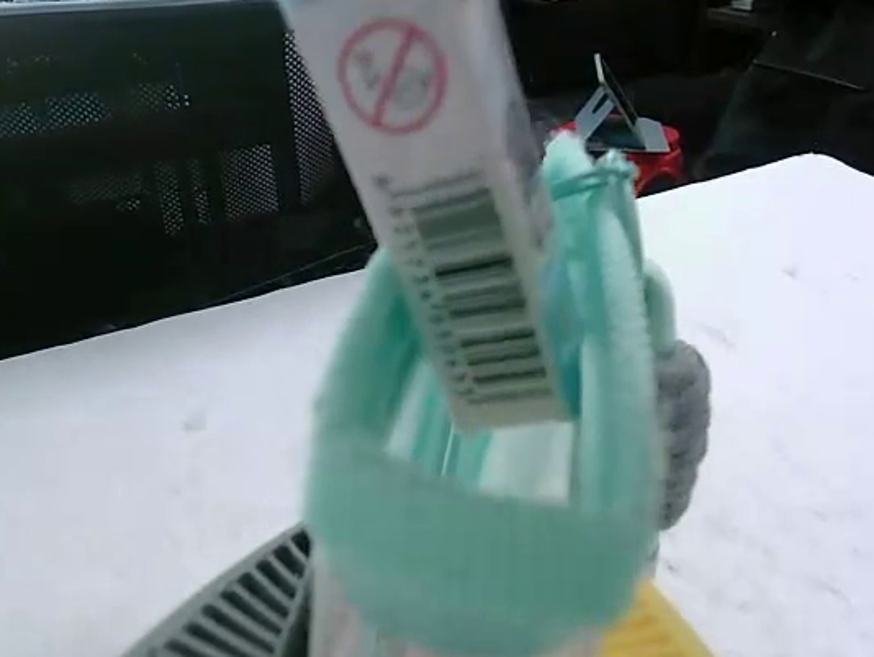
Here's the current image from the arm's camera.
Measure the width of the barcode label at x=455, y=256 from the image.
Roughly 1.2 cm
